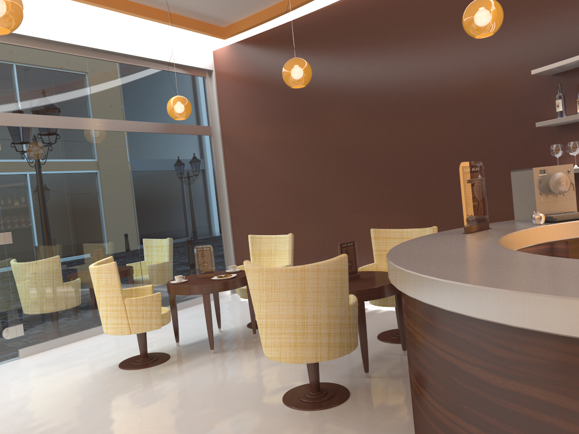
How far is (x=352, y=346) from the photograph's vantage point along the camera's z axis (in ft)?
10.9

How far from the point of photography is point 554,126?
4.40 metres

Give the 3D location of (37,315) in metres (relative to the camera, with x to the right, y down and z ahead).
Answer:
(-2.79, 1.08, 5.53)

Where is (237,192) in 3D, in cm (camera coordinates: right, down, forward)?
(-80, -38, 772)

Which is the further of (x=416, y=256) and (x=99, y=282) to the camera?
(x=99, y=282)

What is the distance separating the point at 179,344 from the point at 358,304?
2356 millimetres

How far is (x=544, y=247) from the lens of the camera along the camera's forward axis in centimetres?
313

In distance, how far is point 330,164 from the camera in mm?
6594

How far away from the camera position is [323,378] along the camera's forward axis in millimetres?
3874

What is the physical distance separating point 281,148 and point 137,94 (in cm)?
209

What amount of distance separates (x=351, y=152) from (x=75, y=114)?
134 inches

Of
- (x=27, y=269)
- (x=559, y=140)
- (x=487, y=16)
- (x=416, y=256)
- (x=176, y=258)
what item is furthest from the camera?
(x=176, y=258)

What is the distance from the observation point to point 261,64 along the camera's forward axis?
7195mm

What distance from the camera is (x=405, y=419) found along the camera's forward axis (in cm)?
305

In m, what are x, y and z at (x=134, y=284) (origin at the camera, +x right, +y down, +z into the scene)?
(-2.02, 0.88, 6.53)

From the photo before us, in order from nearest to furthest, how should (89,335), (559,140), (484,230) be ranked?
(484,230)
(559,140)
(89,335)

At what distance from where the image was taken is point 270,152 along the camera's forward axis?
23.8 feet

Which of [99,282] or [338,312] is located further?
[99,282]

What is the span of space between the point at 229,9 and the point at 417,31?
2.62 metres

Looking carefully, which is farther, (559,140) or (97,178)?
(97,178)

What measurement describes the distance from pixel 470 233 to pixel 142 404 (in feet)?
8.64

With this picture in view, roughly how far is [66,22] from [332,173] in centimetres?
369

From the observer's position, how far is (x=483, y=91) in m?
4.98
